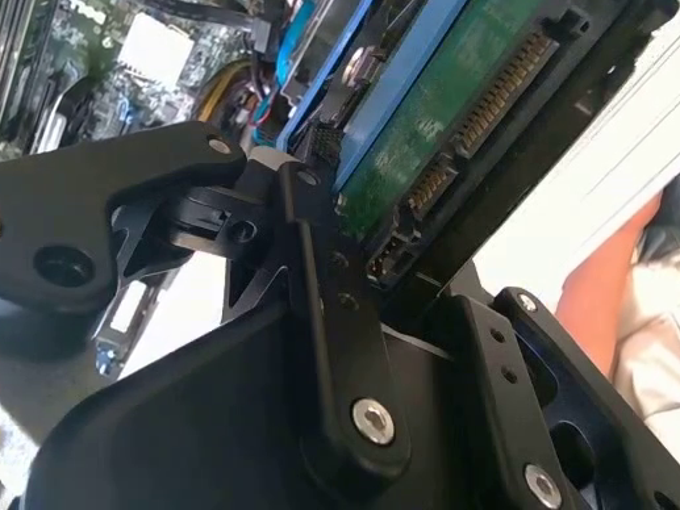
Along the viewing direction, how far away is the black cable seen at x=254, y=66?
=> Somewhere near 0.328 m.
